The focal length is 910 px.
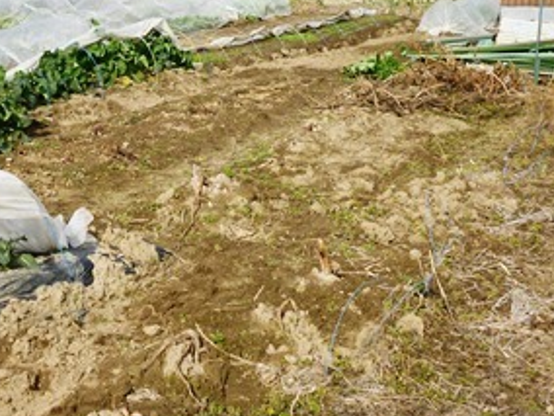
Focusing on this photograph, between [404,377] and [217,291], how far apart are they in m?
1.32

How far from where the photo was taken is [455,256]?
592cm

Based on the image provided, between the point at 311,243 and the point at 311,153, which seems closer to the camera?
the point at 311,243

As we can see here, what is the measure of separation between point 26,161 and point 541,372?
4.97 metres

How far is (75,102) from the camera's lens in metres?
10.2

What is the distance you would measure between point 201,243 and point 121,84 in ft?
18.0

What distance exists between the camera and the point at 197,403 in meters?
4.22

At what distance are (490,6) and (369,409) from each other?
13.0 meters

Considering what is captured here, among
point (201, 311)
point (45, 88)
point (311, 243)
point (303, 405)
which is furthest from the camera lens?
point (45, 88)

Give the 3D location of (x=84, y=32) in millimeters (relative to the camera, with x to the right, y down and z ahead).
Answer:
(-2504, -2289, 11612)

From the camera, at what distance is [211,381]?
14.6 ft

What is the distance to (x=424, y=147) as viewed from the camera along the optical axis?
8.63 meters

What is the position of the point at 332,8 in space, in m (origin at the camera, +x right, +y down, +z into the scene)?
(1.21, -4.31, 19.72)

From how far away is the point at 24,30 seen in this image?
1119cm

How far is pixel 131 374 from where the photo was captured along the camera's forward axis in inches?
175

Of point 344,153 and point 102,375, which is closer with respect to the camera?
point 102,375

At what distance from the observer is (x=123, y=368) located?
451cm

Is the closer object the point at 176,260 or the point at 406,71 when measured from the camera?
the point at 176,260

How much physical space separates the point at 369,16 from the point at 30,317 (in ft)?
49.7

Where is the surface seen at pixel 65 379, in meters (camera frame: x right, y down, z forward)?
(-1.01, 0.82, 4.35)

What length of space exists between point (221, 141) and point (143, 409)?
16.0 feet

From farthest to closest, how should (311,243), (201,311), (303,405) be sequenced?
(311,243), (201,311), (303,405)

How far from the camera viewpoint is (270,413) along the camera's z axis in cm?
418
